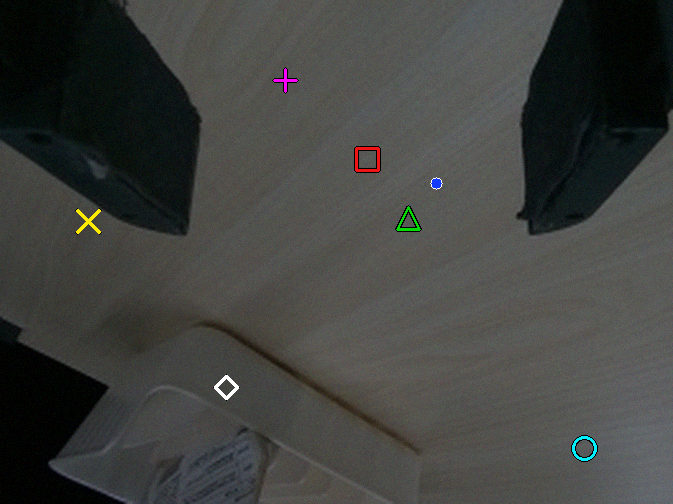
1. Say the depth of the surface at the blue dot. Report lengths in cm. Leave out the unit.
22
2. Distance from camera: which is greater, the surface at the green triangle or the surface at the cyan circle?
surface at the cyan circle
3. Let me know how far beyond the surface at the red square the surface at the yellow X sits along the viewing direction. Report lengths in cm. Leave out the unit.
11
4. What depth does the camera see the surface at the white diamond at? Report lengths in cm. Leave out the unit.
35
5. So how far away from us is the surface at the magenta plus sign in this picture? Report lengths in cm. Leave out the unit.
21
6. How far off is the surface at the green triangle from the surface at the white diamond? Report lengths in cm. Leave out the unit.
18
